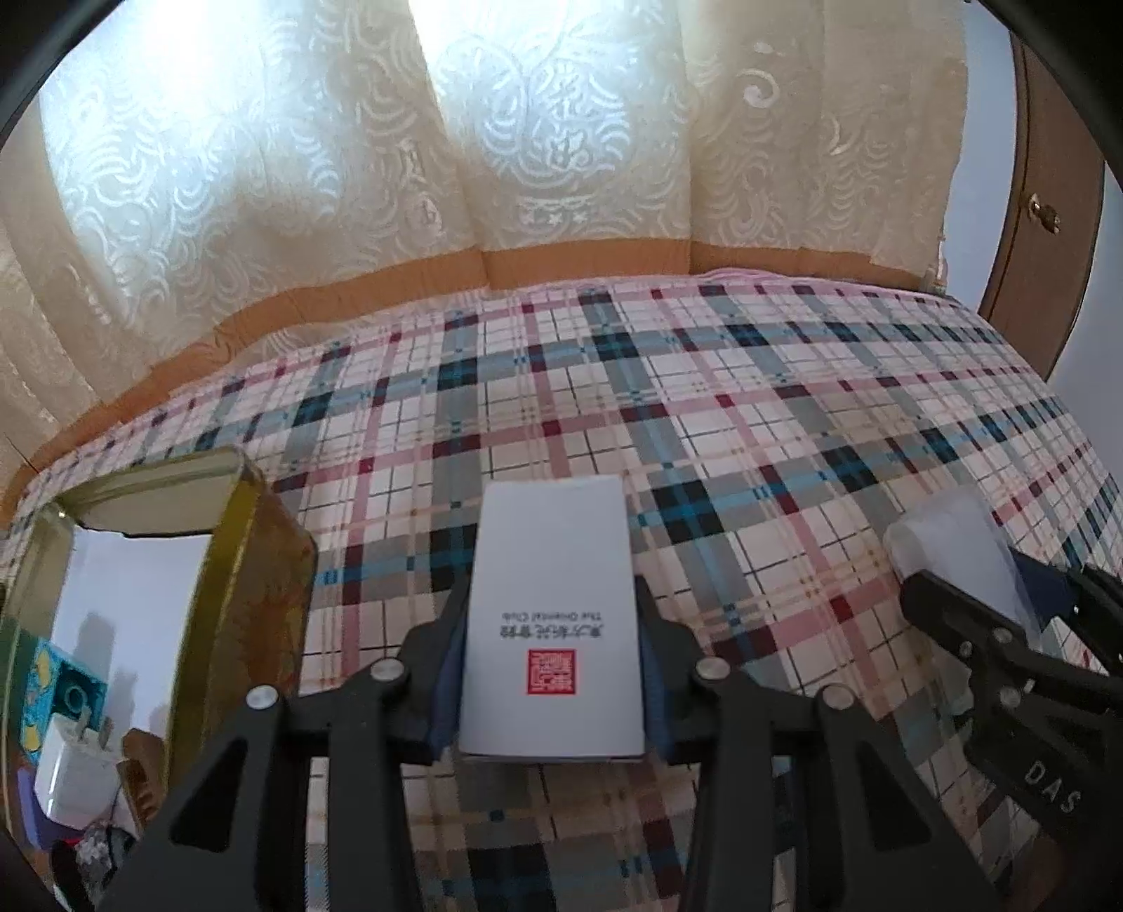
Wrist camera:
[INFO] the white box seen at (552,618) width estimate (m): 0.040
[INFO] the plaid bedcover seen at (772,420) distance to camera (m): 0.179
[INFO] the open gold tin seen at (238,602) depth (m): 0.093
